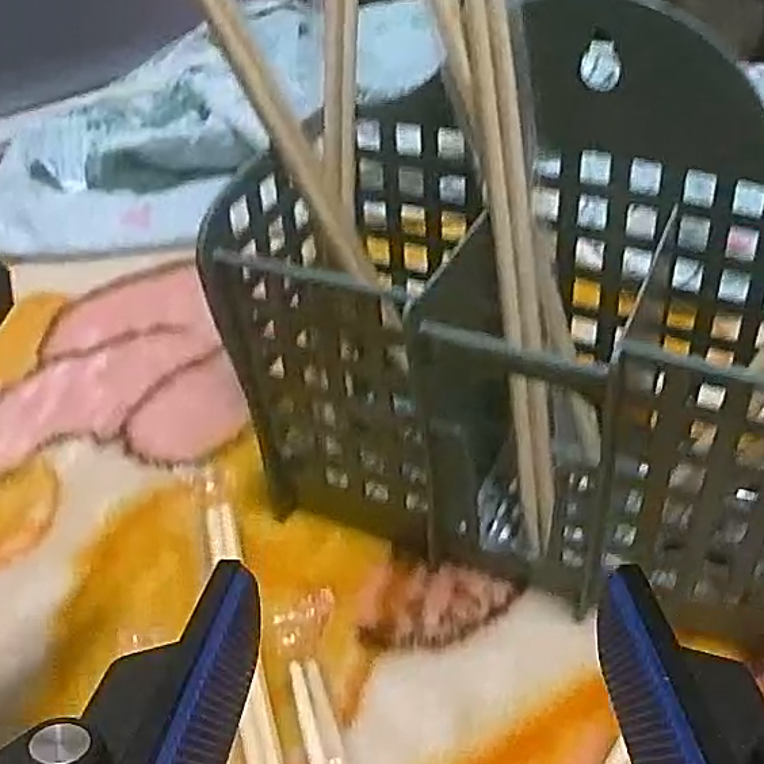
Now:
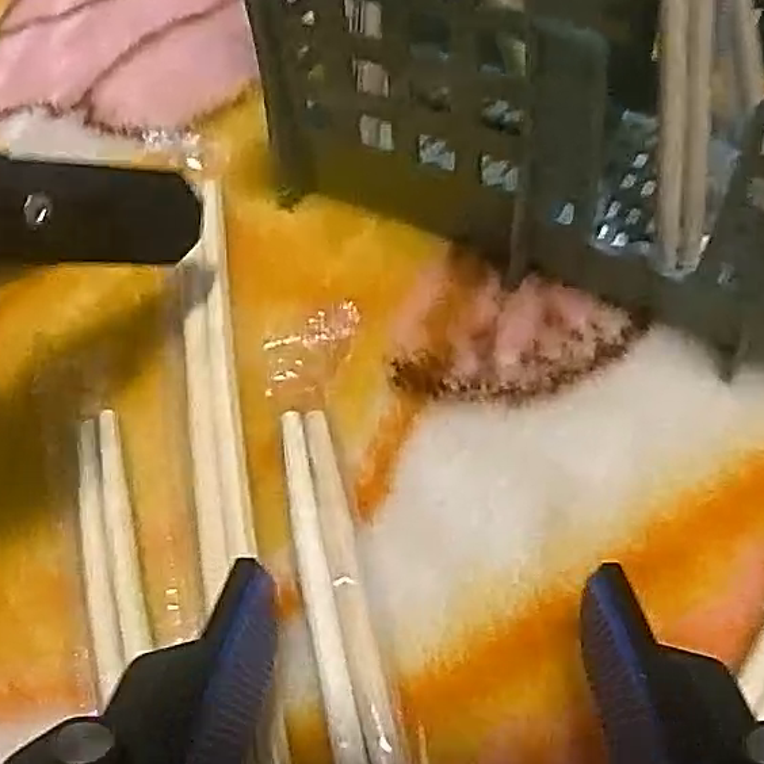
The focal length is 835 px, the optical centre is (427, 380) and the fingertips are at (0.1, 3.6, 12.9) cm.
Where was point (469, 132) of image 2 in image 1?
[395, 479]
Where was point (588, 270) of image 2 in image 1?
[481, 558]
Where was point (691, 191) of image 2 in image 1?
[543, 505]
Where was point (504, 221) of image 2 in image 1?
[423, 531]
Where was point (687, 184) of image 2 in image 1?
[538, 502]
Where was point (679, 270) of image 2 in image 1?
[539, 555]
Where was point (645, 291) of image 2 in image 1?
[520, 570]
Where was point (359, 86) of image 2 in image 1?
[324, 450]
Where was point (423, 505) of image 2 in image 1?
[381, 715]
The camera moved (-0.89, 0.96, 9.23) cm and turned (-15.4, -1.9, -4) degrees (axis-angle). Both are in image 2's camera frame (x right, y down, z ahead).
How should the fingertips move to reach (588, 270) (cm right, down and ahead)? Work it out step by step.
Match in image 1: (481, 558)
Lens distortion: small
With the camera's turn undone = (481, 558) rotated by (15.4, 1.9, 4) degrees = (503, 335)
Disparity in x = 503 − 588 = -85 px
Pixels from centre = 503 − 427 = 76 px
Depth = (focal length × move right − pixels from centre × move ahead) ÷ disparity = (835 × (-0.89) − 76 × 9.23) ÷ (-85) = (-743.15 − 701.48) ÷ (-85) = -1444.63 ÷ (-85) = 17.0 cm
Right of the camera = (x − centre x) × depth ÷ focal length = (588 − 427) × 17.0 ÷ 835 = 3.3 cm
Down from the camera = (y − centre y) × depth ÷ focal length = (270 − 380) × 17.0 ÷ 835 = -2.2 cm
Offset = (right, down, depth) − fingertips = (3.3, -2.2, 17.0) − (0.1, 3.6, 12.9) = (3.2, -5.8, 4.1) cm
Between the fingers? no
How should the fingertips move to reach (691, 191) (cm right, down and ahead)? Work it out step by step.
Match in image 1: (543, 505)
Lens distortion: too large to triangulate
Depth by eye ≈ 14.8 cm
Right of the camera ≈ 4.9 cm
Down from the camera ≈ -3.5 cm
Offset = (right, down, depth) − fingertips = (4.9, -3.5, 14.8) − (0.1, 3.6, 12.9) = (4.8, -7.1, 1.9) cm
Between the fingers? no
